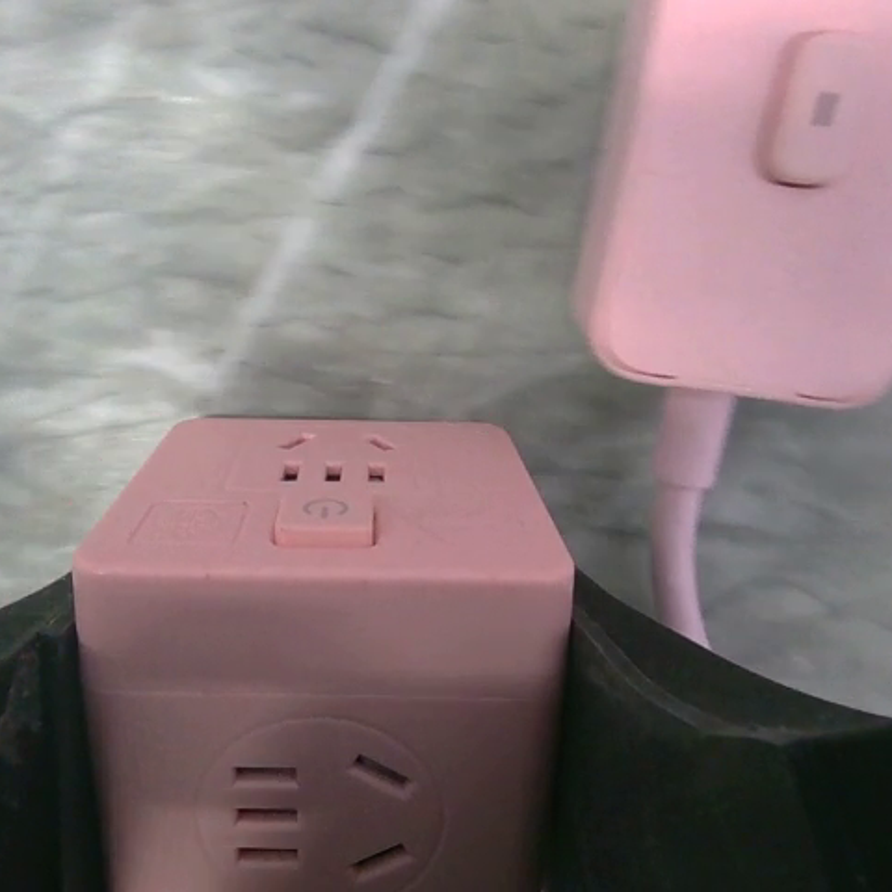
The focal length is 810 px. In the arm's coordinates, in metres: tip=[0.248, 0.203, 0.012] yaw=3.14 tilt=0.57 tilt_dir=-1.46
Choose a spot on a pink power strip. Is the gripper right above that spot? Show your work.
Pink power strip: pixel (801, 186)
Going straight down, the gripper lands at: (338, 543)
Gap right in the image ≈ 0.064 m
Gap up in the image ≈ 0.063 m
Image right, in the arm's axes = (cos(yaw), sin(yaw)) = (cos(3.14), sin(3.14)) = (-1.000, 0.002)
Image up, in the arm's axes = (-sin(yaw), cos(yaw)) = (-0.002, -1.000)
Move = gap right * image right + gap up * image up = 0.064 * (-1.000, 0.002) + 0.063 * (-0.002, -1.000) = (-0.064, -0.063) m
Target = tip + move = (0.248, 0.203) + (-0.064, -0.063) = (0.184, 0.140) m
Distance to move = sqrt((-0.064)^2 + (-0.063)^2) = 0.090 m
Lined up (within 0.02 m)? 0.090 >= 0.02, so no
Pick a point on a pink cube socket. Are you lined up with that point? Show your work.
Pink cube socket: pixel (320, 547)
Going straight down, the gripper lands at: (338, 543)
Gap right in the image ≈ 0.005 m (as if seen from straight overhead; perspective puts the point's pixel left of the landing spot)
Gap up in the image ≈ 0.022 m
Image right, in the arm's axes = (cos(yaw), sin(yaw)) = (cos(3.14), sin(3.14)) = (-1.000, 0.002)
Image up, in the arm's axes = (-sin(yaw), cos(yaw)) = (-0.002, -1.000)
Move = gap right * image right + gap up * image up = 0.005 * (-1.000, 0.002) + 0.022 * (-0.002, -1.000) = (-0.005, -0.022) m
Target = tip + move = (0.248, 0.203) + (-0.005, -0.022) = (0.243, 0.181) m
Distance to move = sqrt((-0.005)^2 + (-0.022)^2) = 0.023 m
Lined up (within 0.02 m)? 0.023 >= 0.02, so no
